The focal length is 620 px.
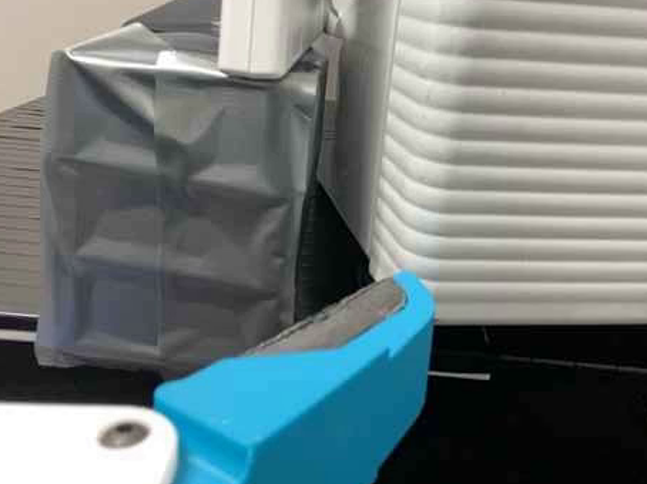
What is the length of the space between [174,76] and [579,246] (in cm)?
13.4

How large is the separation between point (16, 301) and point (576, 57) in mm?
239

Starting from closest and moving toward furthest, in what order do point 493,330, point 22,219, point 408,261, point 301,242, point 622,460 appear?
point 408,261 → point 301,242 → point 493,330 → point 622,460 → point 22,219

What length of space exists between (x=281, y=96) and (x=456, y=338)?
0.139 m

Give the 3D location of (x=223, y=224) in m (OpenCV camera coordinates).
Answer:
(-0.034, -0.006, 0.208)

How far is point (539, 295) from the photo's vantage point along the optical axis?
0.196m

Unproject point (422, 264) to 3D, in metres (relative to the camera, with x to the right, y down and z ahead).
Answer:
(0.030, 0.007, 0.190)

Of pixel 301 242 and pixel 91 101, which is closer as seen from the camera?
pixel 91 101

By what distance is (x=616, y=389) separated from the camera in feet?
0.879

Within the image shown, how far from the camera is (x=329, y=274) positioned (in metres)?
0.301

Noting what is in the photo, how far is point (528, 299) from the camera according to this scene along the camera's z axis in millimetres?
196

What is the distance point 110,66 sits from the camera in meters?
0.188

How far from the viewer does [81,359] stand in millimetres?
235

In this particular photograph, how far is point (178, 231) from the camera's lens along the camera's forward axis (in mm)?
210

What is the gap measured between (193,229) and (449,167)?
0.088 meters

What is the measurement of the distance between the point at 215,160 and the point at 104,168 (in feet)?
0.121

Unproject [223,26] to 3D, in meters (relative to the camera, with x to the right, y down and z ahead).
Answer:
(-0.029, -0.062, 0.177)

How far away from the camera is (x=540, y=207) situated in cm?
18.5

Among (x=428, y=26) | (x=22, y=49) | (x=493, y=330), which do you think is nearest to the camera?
(x=428, y=26)

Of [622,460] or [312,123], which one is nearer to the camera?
[312,123]

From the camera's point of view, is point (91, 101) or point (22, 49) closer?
point (91, 101)

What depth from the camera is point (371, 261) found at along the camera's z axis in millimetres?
224
